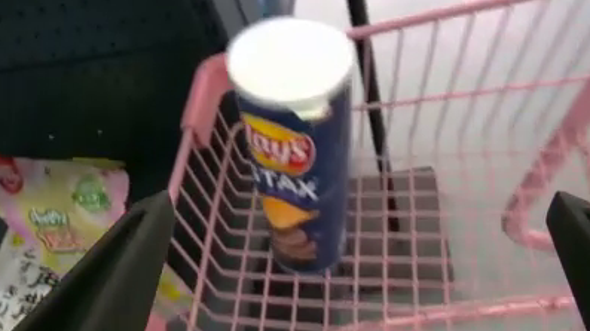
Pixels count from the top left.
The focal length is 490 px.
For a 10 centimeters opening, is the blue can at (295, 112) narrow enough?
yes
